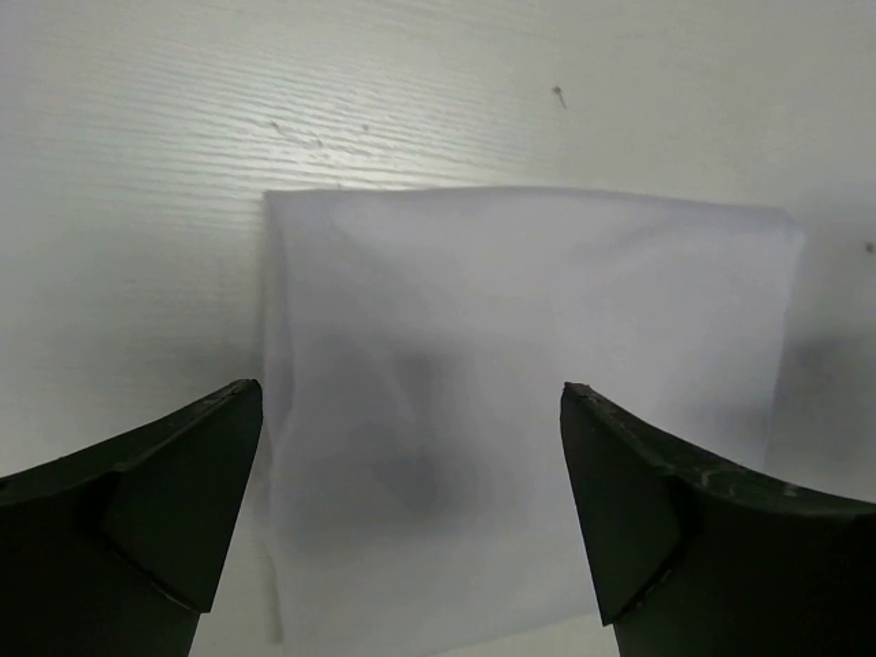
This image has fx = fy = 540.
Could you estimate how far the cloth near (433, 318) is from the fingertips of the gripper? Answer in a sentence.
The distance from the fingertips to the cloth near (433, 318) is 10.2 cm.

